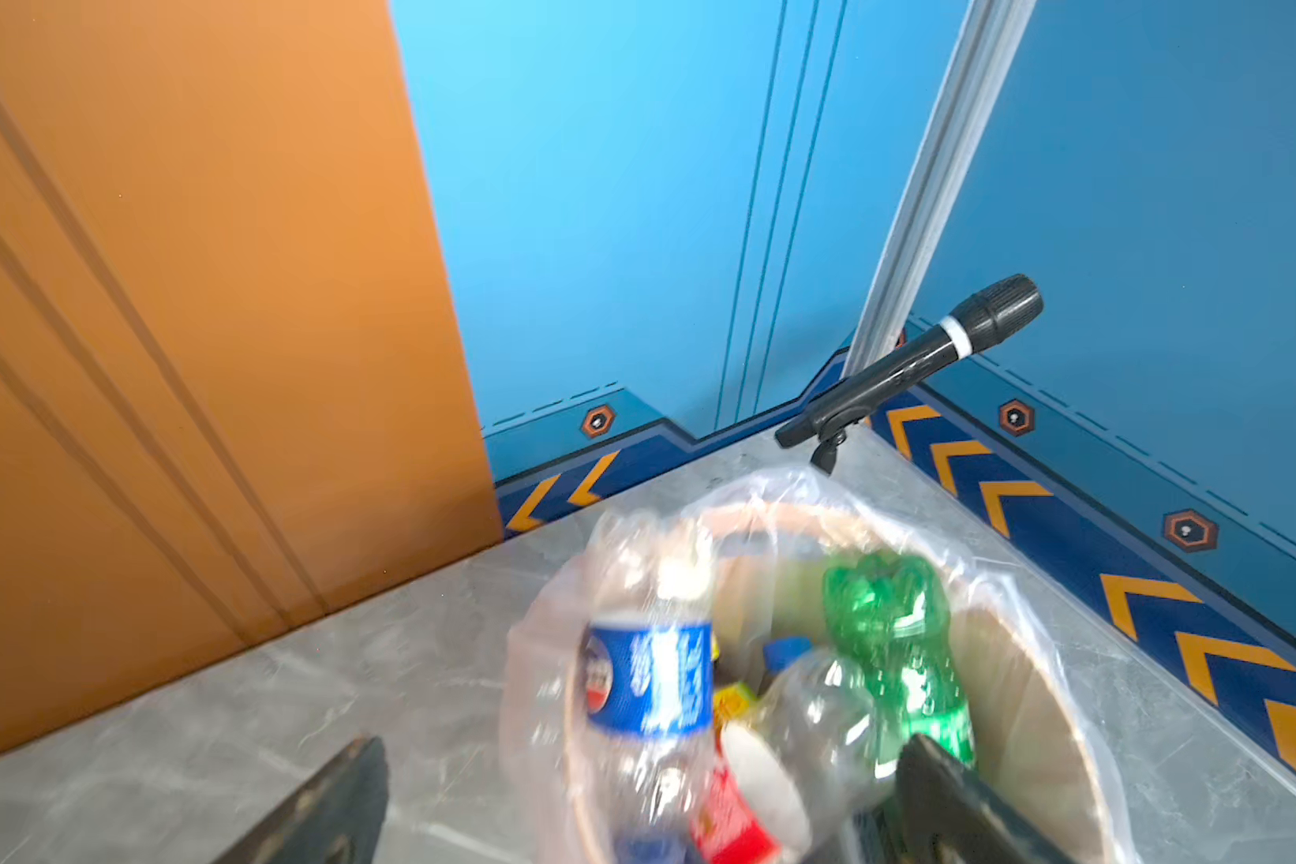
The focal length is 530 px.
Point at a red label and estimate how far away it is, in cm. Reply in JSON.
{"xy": [743, 853], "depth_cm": 22.0}
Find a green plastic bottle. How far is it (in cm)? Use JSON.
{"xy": [885, 600], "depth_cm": 27.5}
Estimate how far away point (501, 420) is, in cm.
55.6
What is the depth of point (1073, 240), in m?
0.570
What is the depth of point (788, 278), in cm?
66.2
